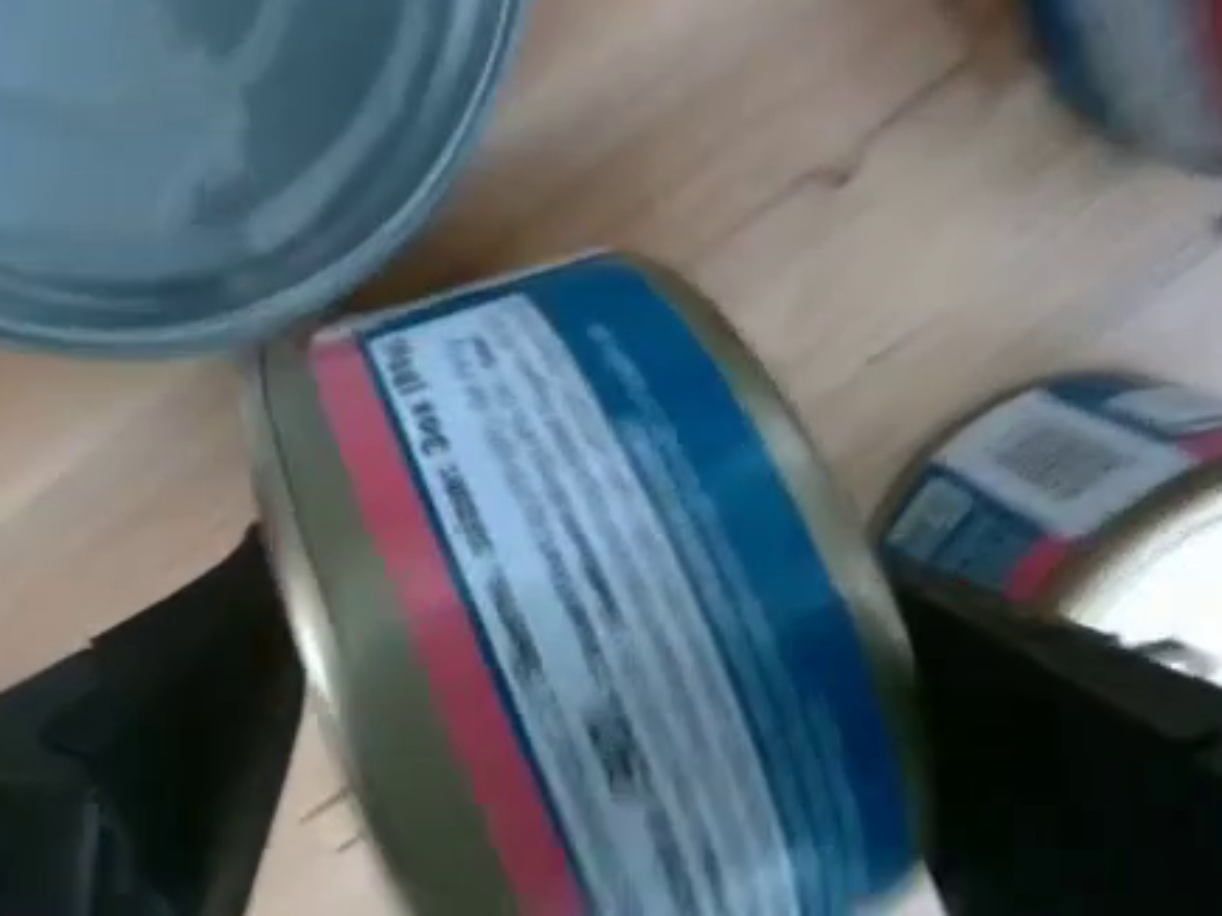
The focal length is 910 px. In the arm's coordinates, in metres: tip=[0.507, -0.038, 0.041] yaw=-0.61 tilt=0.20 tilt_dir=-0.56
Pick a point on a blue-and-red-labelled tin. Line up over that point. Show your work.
Blue-and-red-labelled tin: at (574, 566)
Where the gripper would land: (574, 568)
Offset right in the picture ≈ -0.010 m
Offset up in the picture ≈ 0.019 m
Picture right, in the arm's axes = (cos(yaw), sin(yaw)) = (cos(-0.61), sin(-0.61)) = (0.820, -0.573)
Picture up, in the arm's axes = (-sin(yaw), cos(yaw)) = (0.573, 0.820)
Move = offset right * picture right + offset up * picture up = -0.010 * (0.820, -0.573) + 0.019 * (0.573, 0.820) = (0.003, 0.021) m
Target = tip + move = (0.507, -0.038) + (0.003, 0.021) = (0.510, -0.017) m
Distance to move = sqrt(0.003^2 + 0.021^2) = 0.021 m
Lined up already (within 0.02 m)? 0.021 >= 0.02, so no
